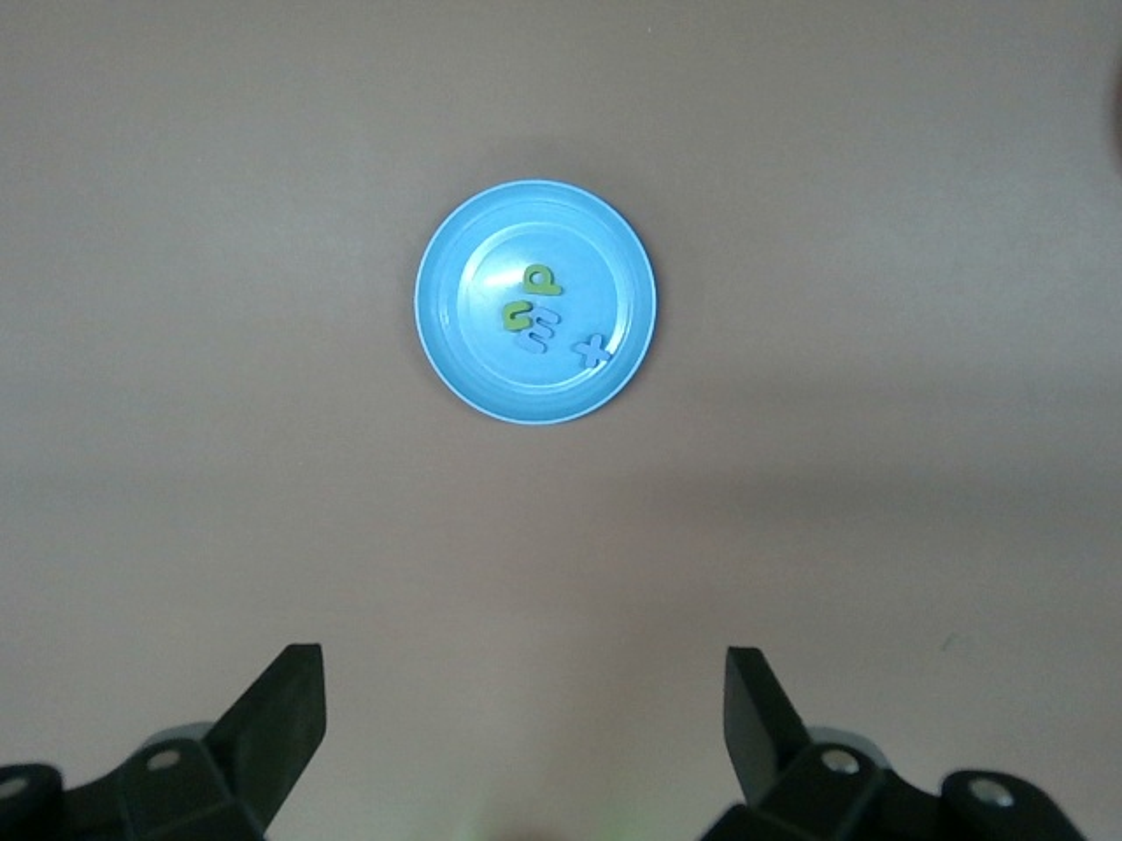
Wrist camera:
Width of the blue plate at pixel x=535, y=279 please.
About 19.9 cm.
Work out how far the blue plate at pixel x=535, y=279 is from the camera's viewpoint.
Looks like 57.3 cm.
